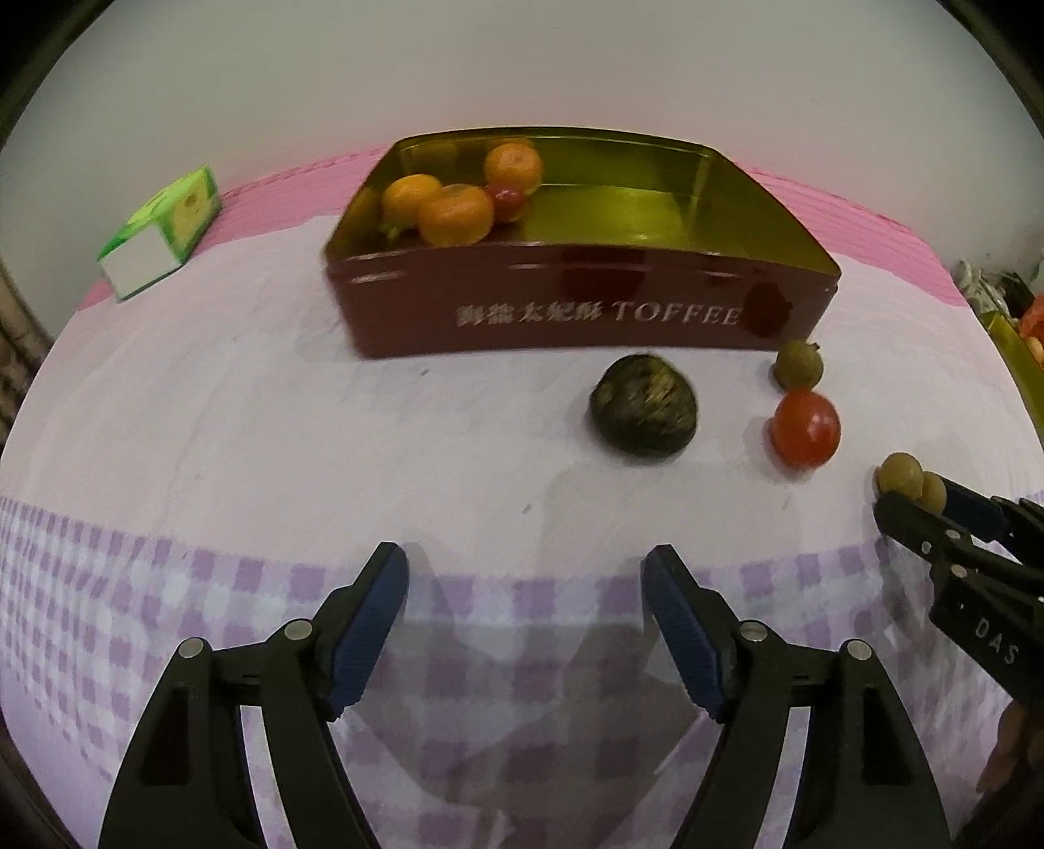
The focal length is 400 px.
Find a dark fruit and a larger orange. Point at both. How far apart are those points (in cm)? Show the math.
Dark fruit: pixel (643, 402), depth ≈ 12.6 cm
Larger orange: pixel (458, 216), depth ≈ 18.5 cm
Gap in the image plane ≈ 12.8 cm
Depth gap = 18.5 - 12.6 = 5.9 cm
Straight-line distance = sqrt(gap in the image plane^2 + depth gap^2) = sqrt(12.8^2 + 5.9^2) = 14.1 cm
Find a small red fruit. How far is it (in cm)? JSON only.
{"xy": [806, 426], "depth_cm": 12.3}
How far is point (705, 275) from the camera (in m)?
0.14
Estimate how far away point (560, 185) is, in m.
0.26
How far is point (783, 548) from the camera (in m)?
0.12
